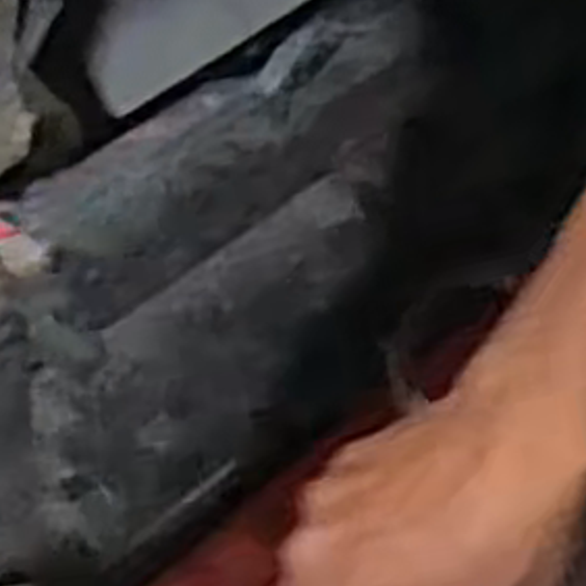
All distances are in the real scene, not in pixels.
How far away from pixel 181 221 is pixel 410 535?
123 millimetres

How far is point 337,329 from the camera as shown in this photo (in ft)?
1.98

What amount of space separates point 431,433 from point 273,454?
0.392 ft

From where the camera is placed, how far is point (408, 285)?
0.62 metres

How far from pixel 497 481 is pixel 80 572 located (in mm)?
164

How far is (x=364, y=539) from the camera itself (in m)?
0.50

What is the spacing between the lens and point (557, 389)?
1.515 feet

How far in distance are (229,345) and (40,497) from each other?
0.283ft

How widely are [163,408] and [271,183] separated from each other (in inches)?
3.93

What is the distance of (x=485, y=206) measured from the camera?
0.61m

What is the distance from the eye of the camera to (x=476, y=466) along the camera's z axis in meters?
0.48

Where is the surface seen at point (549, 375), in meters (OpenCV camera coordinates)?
(0.075, 0.024, 0.463)

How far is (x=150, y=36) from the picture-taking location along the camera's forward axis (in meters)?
0.87

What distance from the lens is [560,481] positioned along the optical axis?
468 millimetres

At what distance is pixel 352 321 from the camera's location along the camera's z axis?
1.992 feet

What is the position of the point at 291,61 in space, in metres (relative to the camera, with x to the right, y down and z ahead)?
(-0.001, -0.063, 0.432)

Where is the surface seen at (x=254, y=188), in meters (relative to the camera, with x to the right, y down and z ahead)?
(-0.012, -0.031, 0.474)

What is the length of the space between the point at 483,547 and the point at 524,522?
0.052 ft
